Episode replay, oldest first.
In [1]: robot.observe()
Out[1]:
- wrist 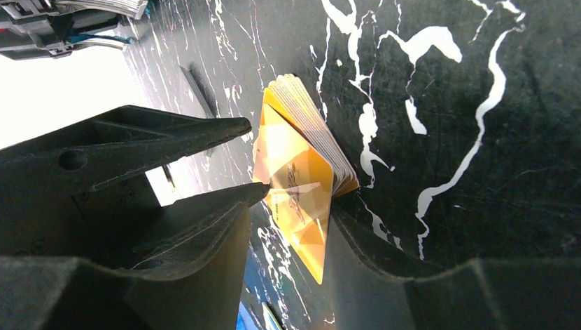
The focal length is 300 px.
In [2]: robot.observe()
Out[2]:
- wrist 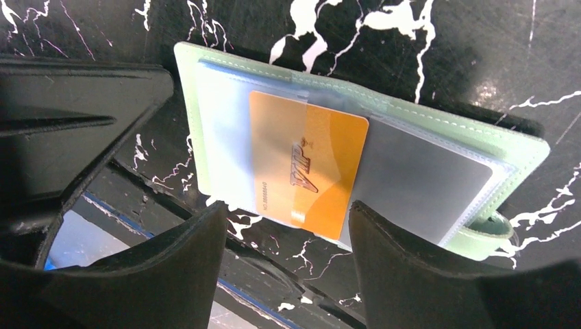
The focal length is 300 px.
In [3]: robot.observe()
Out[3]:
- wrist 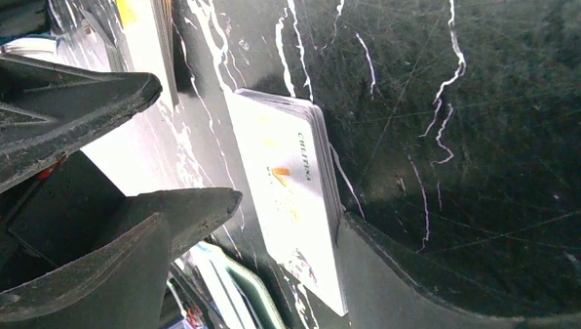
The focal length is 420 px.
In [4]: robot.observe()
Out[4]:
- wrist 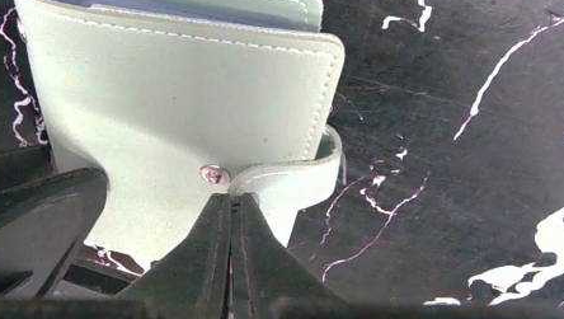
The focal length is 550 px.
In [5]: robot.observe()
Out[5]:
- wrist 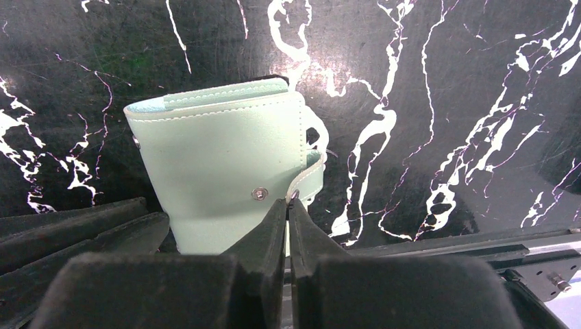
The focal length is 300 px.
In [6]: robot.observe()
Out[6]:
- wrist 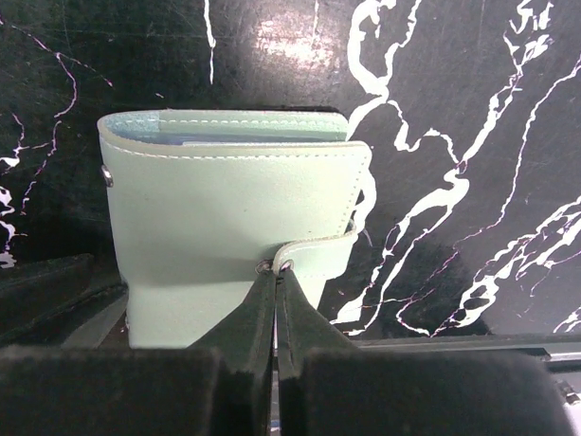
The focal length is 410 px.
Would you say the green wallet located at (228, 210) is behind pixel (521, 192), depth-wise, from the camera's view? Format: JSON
{"value": false}

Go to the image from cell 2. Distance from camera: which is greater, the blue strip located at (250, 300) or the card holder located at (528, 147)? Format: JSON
{"value": "blue strip"}

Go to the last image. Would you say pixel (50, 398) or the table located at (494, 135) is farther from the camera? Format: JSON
{"value": "table located at (494, 135)"}

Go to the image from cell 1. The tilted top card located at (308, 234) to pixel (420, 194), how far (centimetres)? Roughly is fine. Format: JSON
{"value_cm": 7}

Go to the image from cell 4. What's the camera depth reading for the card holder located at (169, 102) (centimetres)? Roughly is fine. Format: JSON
{"value_cm": 14}

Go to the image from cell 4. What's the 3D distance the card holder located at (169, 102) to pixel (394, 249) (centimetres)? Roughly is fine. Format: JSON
{"value_cm": 11}

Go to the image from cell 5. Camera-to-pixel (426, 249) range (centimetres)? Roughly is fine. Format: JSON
{"value_cm": 24}

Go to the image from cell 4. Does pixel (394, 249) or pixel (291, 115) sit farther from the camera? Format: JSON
{"value": "pixel (394, 249)"}

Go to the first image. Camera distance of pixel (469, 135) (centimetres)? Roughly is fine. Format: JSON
{"value_cm": 8}

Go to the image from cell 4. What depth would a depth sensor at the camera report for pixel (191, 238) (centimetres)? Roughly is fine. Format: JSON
{"value_cm": 11}

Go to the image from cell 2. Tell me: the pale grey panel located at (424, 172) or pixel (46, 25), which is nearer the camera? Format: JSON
{"value": "pale grey panel located at (424, 172)"}

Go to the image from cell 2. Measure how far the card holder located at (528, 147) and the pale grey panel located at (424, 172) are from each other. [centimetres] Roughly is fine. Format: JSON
{"value_cm": 4}

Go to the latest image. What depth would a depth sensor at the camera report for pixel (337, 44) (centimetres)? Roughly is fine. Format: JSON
{"value_cm": 12}

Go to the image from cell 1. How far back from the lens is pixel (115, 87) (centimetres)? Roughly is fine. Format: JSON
{"value_cm": 67}

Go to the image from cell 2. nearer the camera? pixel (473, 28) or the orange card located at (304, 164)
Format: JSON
{"value": "pixel (473, 28)"}

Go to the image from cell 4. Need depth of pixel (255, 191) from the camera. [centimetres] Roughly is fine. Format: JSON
{"value_cm": 16}

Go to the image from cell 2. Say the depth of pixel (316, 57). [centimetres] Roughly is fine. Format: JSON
{"value_cm": 12}

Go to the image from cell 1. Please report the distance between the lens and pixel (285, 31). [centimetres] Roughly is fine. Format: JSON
{"value_cm": 12}

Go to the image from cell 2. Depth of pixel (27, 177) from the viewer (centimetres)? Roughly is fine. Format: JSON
{"value_cm": 11}

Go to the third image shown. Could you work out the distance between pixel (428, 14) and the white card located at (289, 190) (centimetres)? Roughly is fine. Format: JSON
{"value_cm": 9}

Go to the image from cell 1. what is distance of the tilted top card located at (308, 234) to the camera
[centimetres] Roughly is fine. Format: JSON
{"value_cm": 15}

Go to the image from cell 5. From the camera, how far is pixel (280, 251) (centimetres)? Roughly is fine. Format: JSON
{"value_cm": 8}

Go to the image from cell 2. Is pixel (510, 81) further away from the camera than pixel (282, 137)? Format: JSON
{"value": false}

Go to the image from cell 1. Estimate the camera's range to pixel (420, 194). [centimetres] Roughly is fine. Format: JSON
{"value_cm": 10}

